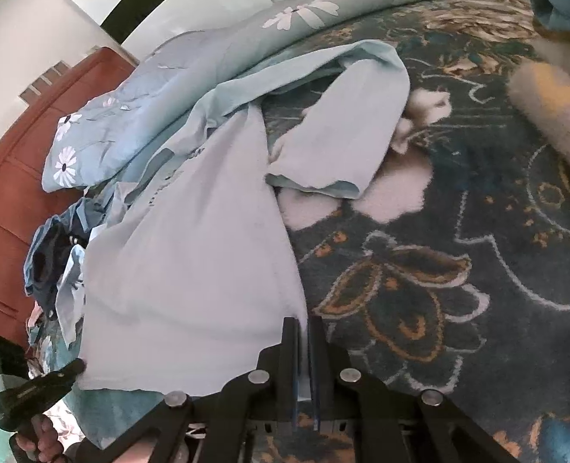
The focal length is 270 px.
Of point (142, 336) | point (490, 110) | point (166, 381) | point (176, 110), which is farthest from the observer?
point (176, 110)

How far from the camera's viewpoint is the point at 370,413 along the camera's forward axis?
56 millimetres

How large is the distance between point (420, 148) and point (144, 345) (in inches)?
9.97

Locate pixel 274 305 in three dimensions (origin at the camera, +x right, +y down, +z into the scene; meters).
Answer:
(-0.006, 0.040, 0.139)

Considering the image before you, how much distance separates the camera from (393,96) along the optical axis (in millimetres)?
176

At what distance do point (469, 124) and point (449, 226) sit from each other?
0.08 meters

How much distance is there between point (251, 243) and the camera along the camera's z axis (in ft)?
0.56

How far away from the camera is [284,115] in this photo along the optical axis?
264 mm

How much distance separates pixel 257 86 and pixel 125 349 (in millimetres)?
315

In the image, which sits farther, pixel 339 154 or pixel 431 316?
pixel 339 154

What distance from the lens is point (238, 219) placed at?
0.19 m

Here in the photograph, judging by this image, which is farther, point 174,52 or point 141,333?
point 174,52

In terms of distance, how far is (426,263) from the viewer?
0.11 m

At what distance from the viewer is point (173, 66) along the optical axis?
0.94 m

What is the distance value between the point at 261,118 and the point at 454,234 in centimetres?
23.8

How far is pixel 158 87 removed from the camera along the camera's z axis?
0.87 meters

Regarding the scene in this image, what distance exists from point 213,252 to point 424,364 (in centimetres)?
15.2

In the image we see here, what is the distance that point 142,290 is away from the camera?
0.676ft

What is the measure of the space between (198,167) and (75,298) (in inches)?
15.38

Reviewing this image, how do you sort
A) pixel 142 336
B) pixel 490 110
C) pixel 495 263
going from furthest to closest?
pixel 142 336
pixel 490 110
pixel 495 263

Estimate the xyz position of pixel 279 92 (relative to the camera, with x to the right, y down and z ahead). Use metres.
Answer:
(-0.008, -0.168, 0.288)

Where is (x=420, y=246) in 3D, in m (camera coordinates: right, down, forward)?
(0.065, 0.006, 0.114)
